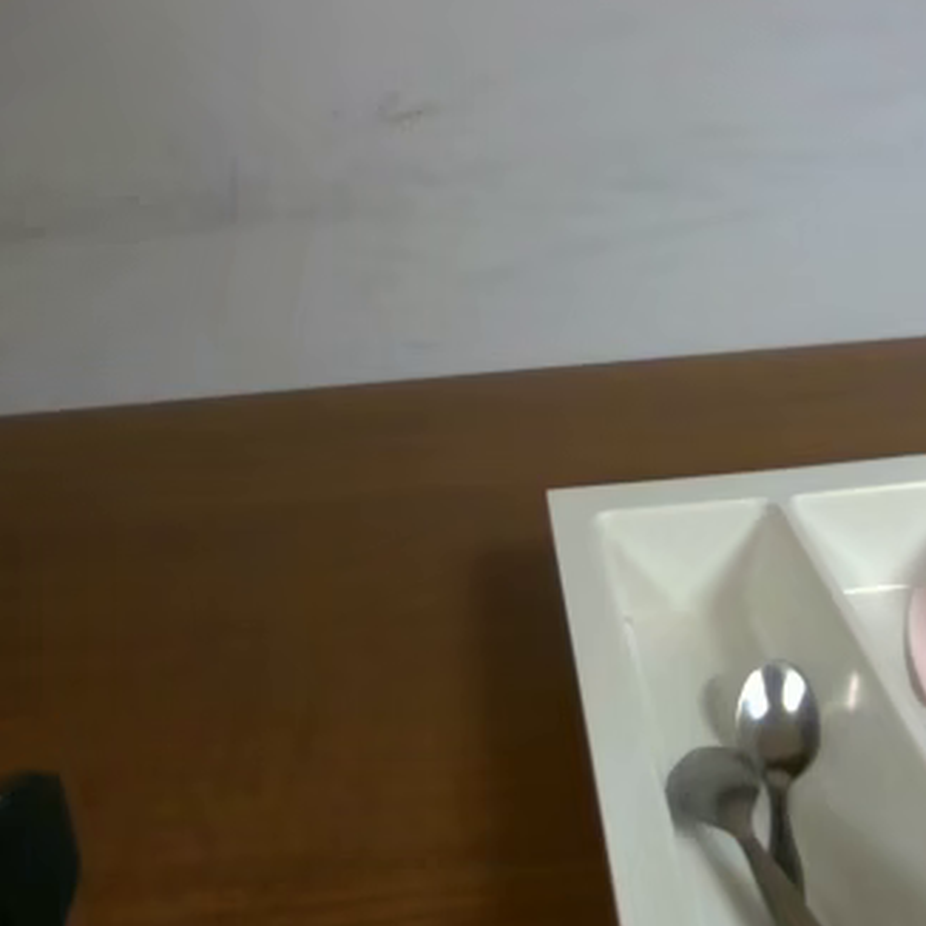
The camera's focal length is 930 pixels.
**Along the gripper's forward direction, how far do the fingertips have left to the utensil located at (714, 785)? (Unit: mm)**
The utensil located at (714, 785): 159 millimetres.

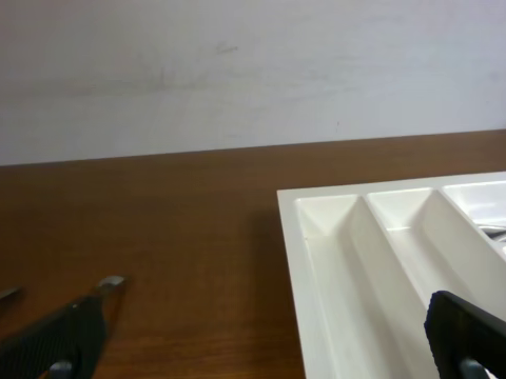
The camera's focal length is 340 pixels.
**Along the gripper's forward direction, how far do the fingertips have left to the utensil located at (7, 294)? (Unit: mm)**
The utensil located at (7, 294): 183 millimetres.

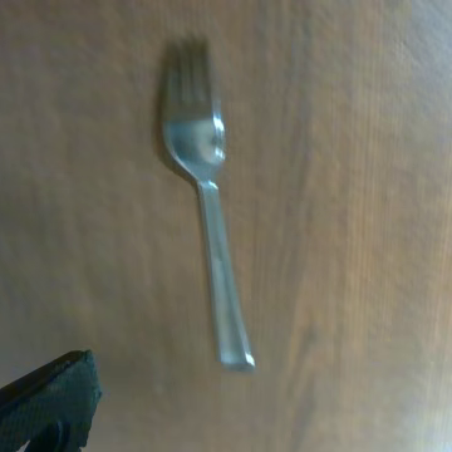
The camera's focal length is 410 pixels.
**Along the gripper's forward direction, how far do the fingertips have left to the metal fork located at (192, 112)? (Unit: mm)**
The metal fork located at (192, 112): 137 millimetres.

